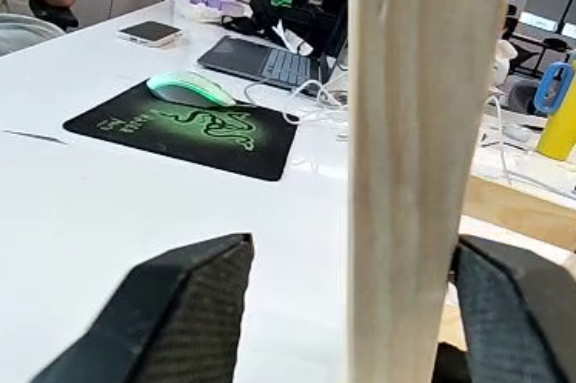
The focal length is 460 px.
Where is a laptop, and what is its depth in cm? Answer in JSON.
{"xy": [276, 66], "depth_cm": 100.2}
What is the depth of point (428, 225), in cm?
8.7
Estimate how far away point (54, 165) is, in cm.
43.5
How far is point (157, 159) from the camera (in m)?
0.506
